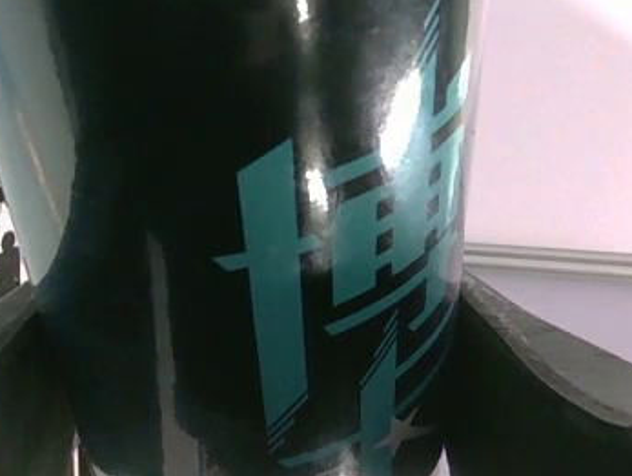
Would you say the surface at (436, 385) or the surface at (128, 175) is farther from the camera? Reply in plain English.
The surface at (436, 385).
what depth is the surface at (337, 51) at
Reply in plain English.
The depth is 7.9 centimeters.
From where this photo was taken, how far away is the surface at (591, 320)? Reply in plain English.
104.7 centimeters from the camera.
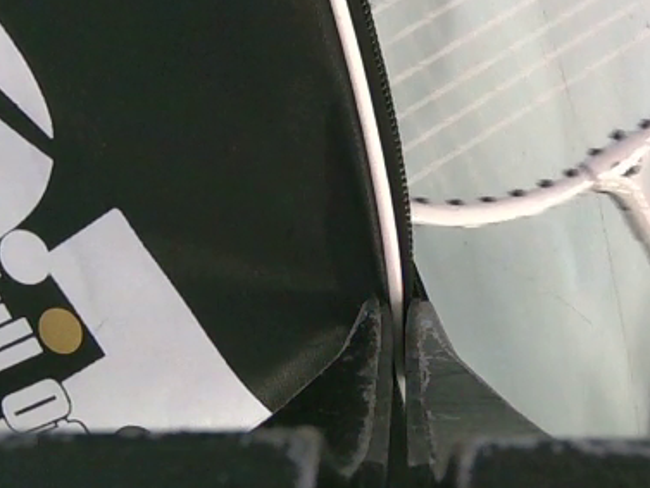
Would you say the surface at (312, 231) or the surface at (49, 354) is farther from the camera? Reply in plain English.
The surface at (49, 354).
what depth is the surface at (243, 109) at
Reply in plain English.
The depth is 16.0 centimeters.
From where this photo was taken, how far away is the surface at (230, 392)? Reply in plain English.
18.7 centimeters from the camera.
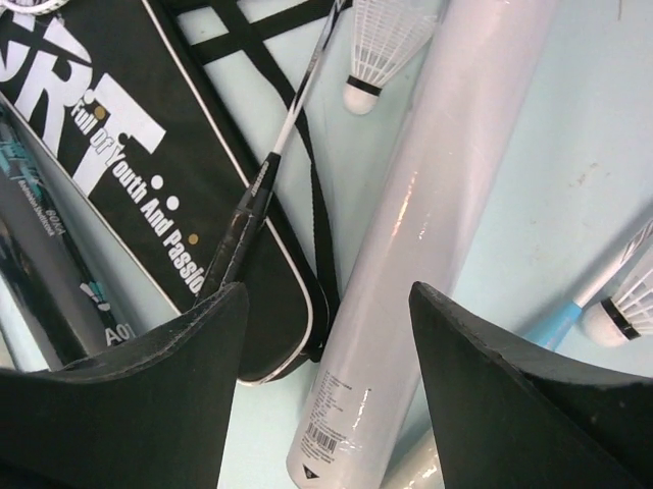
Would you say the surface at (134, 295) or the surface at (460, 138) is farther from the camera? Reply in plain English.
The surface at (134, 295).
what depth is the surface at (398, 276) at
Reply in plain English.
The depth is 24.0 centimeters.
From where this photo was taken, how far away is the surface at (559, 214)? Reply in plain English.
26.1 centimeters from the camera.
